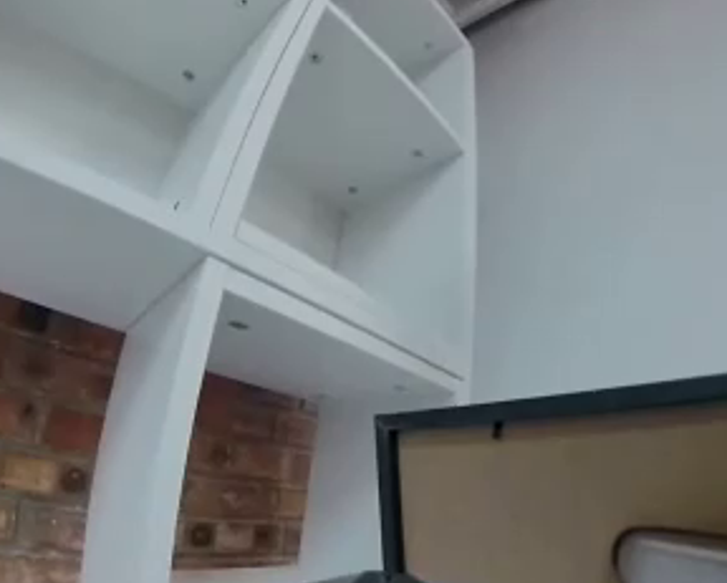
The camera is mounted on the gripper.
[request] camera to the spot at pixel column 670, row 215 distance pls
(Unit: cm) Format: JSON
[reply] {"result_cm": 63}
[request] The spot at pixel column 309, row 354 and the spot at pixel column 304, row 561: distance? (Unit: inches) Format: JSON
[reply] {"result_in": 12}
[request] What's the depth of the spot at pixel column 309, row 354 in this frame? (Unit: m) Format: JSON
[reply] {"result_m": 0.32}
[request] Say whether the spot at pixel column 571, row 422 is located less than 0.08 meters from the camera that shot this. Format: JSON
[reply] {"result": false}
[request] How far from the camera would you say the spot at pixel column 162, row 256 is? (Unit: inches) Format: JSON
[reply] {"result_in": 9}
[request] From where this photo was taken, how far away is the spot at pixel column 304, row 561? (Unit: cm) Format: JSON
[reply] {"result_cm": 41}
